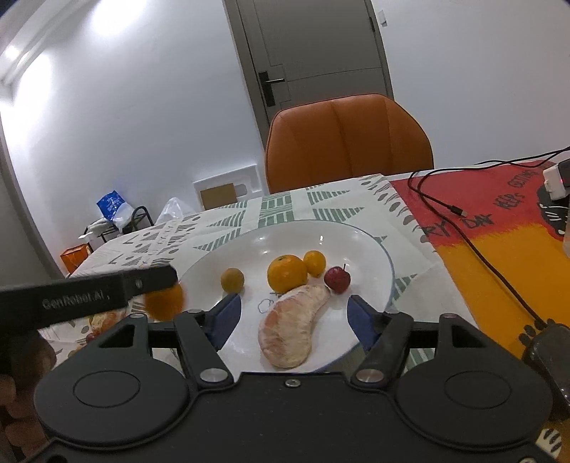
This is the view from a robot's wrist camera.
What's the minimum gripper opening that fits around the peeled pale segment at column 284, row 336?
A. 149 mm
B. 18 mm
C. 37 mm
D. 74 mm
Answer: C.
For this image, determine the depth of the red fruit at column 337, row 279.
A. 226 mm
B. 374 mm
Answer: A.
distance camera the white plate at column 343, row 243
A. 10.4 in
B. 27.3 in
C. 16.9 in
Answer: A.
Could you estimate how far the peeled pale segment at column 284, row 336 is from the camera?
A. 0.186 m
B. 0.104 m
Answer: A.
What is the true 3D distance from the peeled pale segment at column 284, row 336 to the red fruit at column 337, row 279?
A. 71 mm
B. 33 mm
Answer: A.
